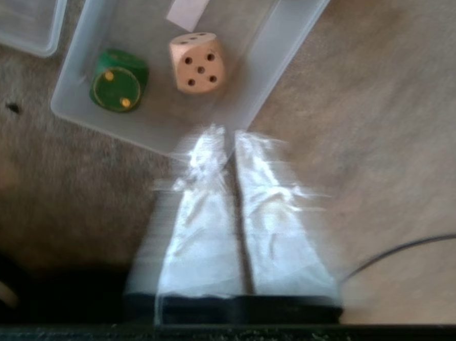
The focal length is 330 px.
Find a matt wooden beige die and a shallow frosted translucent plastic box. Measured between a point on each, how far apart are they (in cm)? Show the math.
Matt wooden beige die: at (195, 48), depth ≈ 31.5 cm
Shallow frosted translucent plastic box: at (263, 11), depth ≈ 35.8 cm
Difference across the image ≈ 9.3 cm
Depth difference = 35.8 − 31.5 = 4.3 cm
Straight-line distance = √(difference across the image² + depth difference²) = √(9.3² + 4.3²) = 10.2 cm
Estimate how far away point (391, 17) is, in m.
0.38
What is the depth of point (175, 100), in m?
0.40
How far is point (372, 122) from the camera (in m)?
0.46
